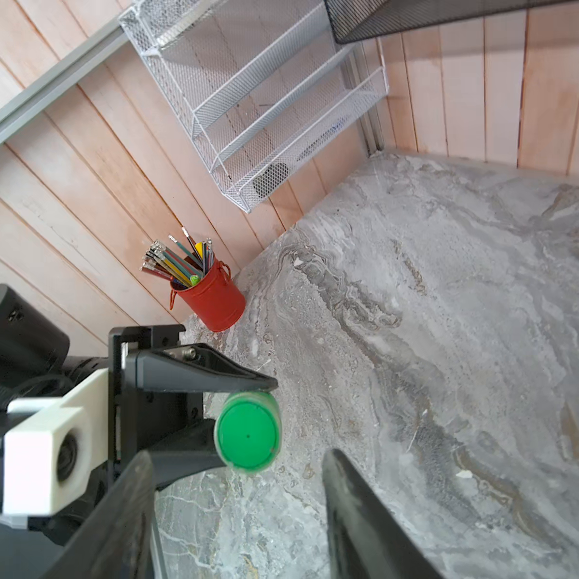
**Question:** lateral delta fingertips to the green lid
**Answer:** Right by 2 millimeters.

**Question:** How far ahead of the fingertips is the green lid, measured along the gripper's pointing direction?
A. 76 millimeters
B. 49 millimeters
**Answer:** B

